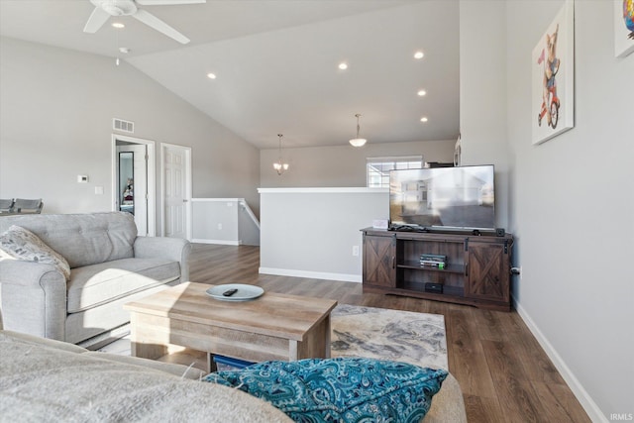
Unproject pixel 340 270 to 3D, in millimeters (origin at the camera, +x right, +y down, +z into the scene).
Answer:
(294, 750, 4328)

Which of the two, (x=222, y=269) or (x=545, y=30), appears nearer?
(x=545, y=30)

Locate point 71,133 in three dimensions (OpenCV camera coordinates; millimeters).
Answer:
(-3809, -1216, 5332)

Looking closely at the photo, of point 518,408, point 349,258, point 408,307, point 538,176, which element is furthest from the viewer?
point 349,258

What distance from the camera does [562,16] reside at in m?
2.00

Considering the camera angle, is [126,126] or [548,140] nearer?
[548,140]

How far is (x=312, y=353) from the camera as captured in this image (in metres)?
1.74

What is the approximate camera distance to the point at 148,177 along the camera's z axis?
675cm

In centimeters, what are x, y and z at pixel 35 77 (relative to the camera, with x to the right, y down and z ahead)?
(-397, -188, 483)

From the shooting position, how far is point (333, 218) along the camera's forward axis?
4363 millimetres

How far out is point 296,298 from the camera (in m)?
2.02

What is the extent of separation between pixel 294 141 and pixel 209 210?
352cm

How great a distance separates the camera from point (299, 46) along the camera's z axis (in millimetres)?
5484

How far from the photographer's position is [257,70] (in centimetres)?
625

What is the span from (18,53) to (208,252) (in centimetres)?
394

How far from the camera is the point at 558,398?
178 centimetres

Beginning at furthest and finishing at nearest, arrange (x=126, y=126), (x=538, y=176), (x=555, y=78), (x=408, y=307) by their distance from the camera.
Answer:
1. (x=126, y=126)
2. (x=408, y=307)
3. (x=538, y=176)
4. (x=555, y=78)

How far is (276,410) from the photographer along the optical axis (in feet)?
1.22

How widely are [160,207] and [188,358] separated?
5.58 m

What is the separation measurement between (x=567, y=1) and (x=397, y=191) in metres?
2.16

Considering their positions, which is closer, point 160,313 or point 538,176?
point 160,313

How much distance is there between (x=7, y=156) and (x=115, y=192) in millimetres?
1601

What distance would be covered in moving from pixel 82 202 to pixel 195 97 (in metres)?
3.19
